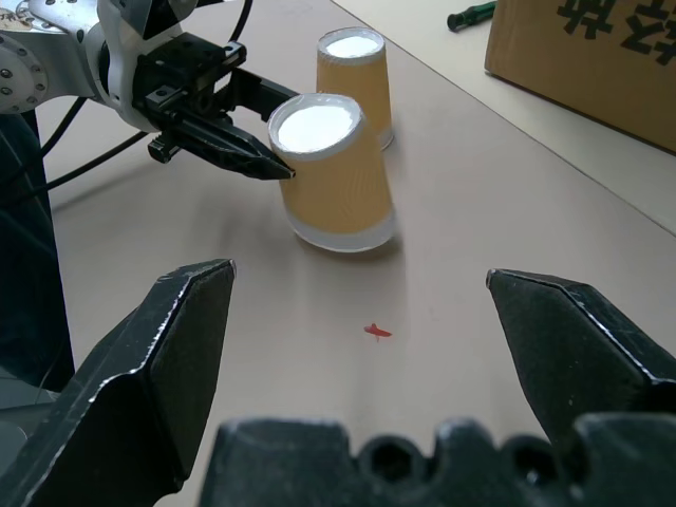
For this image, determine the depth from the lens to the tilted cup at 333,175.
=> ~23.7 cm
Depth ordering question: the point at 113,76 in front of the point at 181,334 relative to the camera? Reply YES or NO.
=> NO
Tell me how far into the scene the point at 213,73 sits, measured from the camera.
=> ~25.4 cm
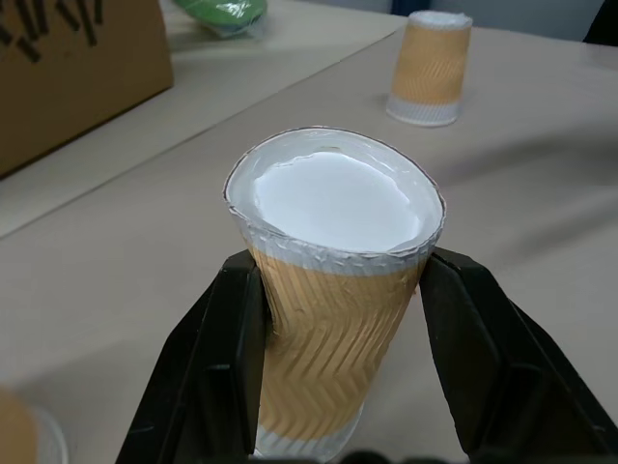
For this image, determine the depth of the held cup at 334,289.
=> ~7.7 cm
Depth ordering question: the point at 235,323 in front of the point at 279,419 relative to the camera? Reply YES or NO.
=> YES
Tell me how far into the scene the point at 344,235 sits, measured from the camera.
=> ~8.8 cm
